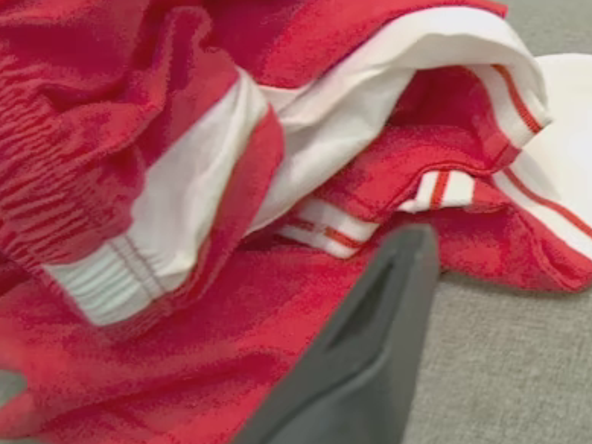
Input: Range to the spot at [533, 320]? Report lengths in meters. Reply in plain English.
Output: The camera is separated from the spot at [533, 320] by 0.22 m.
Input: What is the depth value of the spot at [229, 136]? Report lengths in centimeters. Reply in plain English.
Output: Relative to the camera, the spot at [229, 136] sits at a depth of 22 cm.
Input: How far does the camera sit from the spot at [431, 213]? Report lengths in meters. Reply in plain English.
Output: Measured from the camera, the spot at [431, 213] is 0.24 m away.
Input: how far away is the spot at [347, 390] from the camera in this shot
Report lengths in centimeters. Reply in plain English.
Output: The spot at [347, 390] appears at a camera distance of 8 cm.
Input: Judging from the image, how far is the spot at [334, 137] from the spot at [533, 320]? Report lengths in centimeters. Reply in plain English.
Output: Straight-line distance, the spot at [334, 137] to the spot at [533, 320]: 8 cm.
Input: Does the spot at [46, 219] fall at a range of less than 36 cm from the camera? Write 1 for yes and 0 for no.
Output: 1
